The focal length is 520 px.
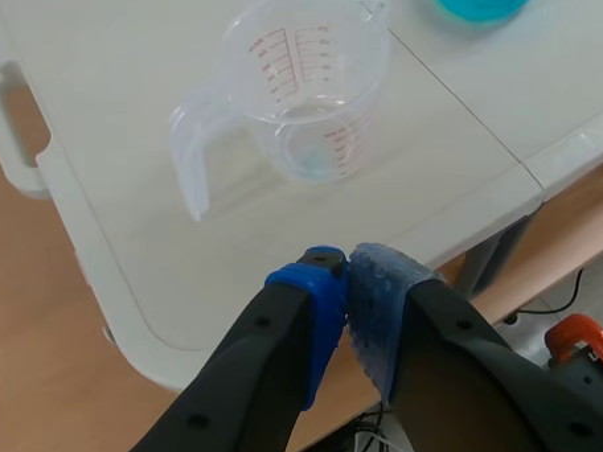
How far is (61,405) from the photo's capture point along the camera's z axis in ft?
1.661

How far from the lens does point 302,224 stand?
32.8 cm

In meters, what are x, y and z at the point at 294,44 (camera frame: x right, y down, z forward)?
(-0.004, -0.109, 0.318)

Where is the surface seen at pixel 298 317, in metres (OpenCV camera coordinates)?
(-0.001, 0.017, 0.095)

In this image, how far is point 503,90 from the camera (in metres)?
0.354

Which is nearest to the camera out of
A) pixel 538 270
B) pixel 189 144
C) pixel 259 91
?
pixel 189 144

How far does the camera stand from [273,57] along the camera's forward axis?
321mm

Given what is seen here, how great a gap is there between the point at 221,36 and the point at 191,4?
4.6 cm

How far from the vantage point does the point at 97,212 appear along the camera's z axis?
343 mm

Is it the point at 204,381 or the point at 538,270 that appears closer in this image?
the point at 204,381

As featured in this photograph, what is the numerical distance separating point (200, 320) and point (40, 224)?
386 millimetres

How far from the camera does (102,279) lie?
321mm

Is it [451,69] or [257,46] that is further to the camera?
[451,69]

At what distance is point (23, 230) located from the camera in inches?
23.48

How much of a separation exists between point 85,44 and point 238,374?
1.351ft

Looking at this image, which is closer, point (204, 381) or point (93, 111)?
point (204, 381)

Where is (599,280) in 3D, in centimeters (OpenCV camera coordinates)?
(64.9, 12.0, 111.9)

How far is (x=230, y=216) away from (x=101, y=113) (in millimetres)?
135

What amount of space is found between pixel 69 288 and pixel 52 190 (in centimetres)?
23.8

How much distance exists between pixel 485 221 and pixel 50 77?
0.336 meters

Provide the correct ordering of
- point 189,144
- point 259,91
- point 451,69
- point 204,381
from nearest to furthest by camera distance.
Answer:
point 204,381 < point 189,144 < point 259,91 < point 451,69

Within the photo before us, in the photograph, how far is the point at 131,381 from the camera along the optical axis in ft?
1.677

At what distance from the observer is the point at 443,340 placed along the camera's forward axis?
8.6cm
